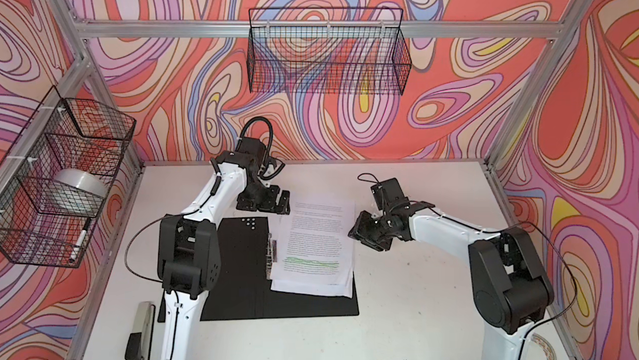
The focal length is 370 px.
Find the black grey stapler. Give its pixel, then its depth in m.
(137, 352), 0.797 m
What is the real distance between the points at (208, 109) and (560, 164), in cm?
97.5
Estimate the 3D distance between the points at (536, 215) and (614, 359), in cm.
39.8
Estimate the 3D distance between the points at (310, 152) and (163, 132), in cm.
48.0
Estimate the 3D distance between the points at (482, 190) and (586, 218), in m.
0.339
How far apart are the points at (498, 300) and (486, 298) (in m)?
0.024
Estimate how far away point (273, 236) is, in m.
1.043
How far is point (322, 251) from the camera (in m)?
1.016
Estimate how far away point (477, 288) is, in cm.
56.5
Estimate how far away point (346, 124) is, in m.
1.180
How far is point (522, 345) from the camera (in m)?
0.571
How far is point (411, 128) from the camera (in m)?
1.194
